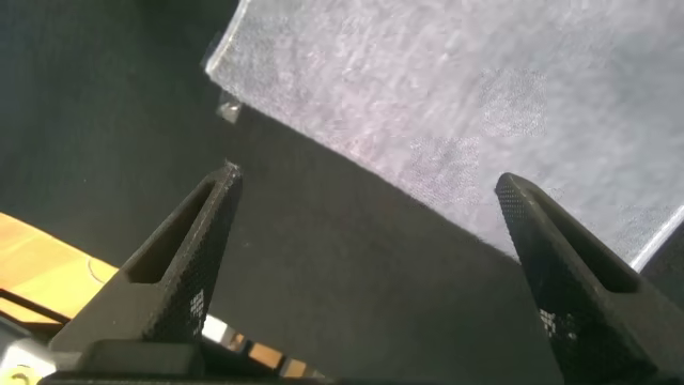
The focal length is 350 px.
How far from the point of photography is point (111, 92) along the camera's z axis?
284 millimetres

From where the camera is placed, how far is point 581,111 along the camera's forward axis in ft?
0.723

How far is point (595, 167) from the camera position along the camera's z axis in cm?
22.6

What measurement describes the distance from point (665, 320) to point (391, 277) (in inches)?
7.97

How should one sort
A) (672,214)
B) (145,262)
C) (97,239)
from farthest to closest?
(97,239) → (672,214) → (145,262)

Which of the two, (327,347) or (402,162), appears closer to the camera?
(402,162)

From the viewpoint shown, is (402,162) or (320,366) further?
(320,366)

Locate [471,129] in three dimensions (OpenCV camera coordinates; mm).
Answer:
(89, -45, 234)

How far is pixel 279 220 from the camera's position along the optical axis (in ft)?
0.910

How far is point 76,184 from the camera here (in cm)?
30.8

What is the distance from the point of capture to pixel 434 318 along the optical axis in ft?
0.881

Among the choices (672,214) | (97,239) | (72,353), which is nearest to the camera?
(72,353)

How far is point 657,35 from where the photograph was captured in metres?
0.206

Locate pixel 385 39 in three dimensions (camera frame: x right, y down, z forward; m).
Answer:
(0.031, -0.105, 0.232)

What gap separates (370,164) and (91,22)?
251 millimetres

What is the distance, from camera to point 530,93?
22.3 centimetres

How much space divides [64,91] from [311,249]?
9.82 inches

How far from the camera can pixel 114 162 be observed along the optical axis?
0.970ft

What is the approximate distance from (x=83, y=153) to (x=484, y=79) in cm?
32.9

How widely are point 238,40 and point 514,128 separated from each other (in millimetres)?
203

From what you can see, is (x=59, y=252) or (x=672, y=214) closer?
(x=672, y=214)

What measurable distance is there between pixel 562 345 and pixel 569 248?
0.025 meters

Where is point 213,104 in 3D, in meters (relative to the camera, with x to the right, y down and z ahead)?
(-0.098, -0.072, 0.269)
